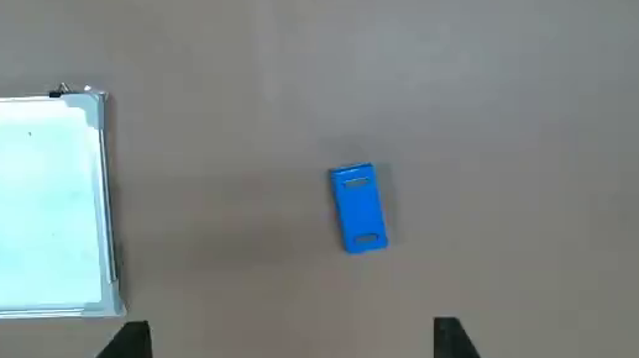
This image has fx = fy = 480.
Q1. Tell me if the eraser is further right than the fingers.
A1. yes

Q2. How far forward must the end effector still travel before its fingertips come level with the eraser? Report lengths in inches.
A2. around 17.3 in

